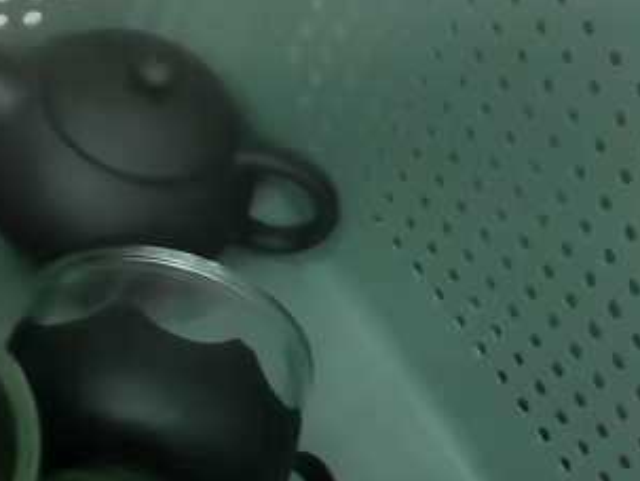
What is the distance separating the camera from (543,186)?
0.321 metres

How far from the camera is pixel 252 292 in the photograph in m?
0.303

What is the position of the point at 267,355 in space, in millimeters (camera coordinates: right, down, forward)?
(-12, 27, 298)

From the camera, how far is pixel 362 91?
364 millimetres

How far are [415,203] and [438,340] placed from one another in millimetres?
42

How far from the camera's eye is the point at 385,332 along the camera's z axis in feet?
1.290

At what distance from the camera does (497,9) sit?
0.314 metres

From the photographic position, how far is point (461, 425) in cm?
37.8

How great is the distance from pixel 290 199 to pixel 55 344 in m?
0.120

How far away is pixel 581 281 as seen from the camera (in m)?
0.321

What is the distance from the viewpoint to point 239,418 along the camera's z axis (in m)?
0.286

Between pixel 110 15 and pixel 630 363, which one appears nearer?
pixel 630 363

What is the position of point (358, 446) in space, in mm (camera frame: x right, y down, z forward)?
(11, 60, 373)

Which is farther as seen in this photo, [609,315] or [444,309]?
[444,309]

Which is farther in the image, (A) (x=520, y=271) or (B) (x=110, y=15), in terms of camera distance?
(B) (x=110, y=15)

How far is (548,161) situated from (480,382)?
0.079m

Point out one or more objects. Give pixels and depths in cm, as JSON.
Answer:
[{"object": "dark teapot", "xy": [121, 146], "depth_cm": 34.4}]

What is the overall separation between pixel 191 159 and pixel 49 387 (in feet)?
0.299
